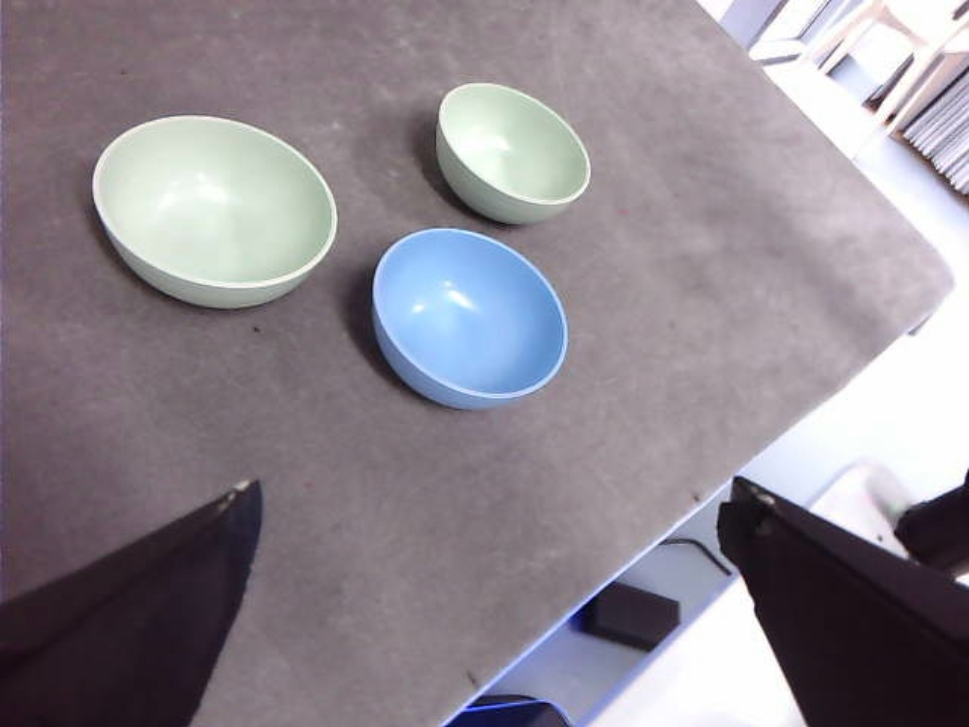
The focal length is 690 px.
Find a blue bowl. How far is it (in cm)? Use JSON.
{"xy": [470, 318], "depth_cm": 51.3}
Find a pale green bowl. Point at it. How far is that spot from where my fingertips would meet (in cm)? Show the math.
Where the fingertips would meet: pixel (495, 503), depth: about 13.3 cm
Pale green bowl: pixel (512, 159), depth: about 63.6 cm
Forward = object depth - fingertip depth = 63.6 - 13.3 = 50.3 cm
Right of the fingertips: about 1.6 cm
Down from the fingertips: about -21.7 cm
Distance = sqrt(forward^2 + right^2 + down^2) = sqrt(50.3^2 + 1.6^2 + (-21.7)^2) = 54.8 cm
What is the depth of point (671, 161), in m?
0.766
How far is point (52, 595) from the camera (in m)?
0.074
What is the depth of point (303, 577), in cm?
37.5
